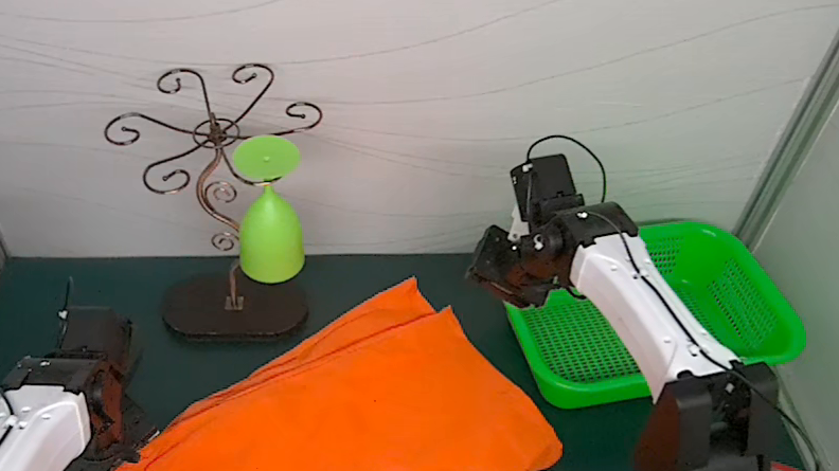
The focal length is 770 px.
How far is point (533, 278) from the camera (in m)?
0.889
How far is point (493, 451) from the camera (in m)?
0.984
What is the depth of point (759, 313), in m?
1.078
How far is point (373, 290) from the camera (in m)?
1.166
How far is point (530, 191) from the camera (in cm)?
84.3
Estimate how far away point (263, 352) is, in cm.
110.9
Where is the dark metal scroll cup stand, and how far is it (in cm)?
(235, 306), 115.0 cm
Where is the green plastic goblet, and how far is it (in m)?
(272, 249), 0.940 m
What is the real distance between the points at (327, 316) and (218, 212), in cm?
23.3
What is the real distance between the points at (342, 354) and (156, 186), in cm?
36.1
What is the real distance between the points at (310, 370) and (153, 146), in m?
0.356
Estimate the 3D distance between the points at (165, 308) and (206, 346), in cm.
9.3
